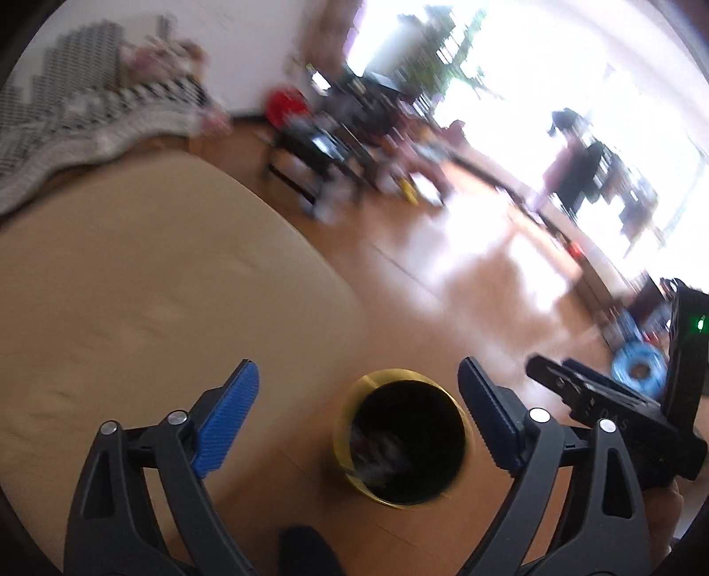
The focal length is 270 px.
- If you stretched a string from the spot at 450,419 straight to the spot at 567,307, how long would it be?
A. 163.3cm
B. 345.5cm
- A. 163.3cm
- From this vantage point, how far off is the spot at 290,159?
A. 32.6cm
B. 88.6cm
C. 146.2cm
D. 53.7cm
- C. 146.2cm
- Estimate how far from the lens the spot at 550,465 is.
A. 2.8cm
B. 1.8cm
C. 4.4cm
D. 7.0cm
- C. 4.4cm
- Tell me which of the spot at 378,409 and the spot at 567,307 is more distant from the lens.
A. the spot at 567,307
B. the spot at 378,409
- A. the spot at 567,307
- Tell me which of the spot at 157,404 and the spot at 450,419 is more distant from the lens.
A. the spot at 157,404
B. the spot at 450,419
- B. the spot at 450,419
